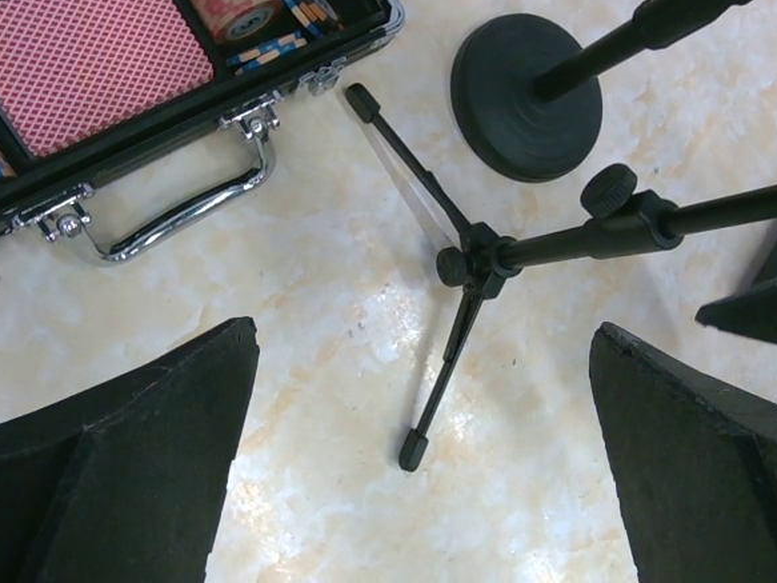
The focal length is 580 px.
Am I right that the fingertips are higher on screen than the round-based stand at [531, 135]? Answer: no
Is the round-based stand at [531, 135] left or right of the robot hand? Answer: right
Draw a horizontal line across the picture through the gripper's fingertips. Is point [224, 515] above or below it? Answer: below
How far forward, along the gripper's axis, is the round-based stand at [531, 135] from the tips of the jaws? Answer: ~0.213 m
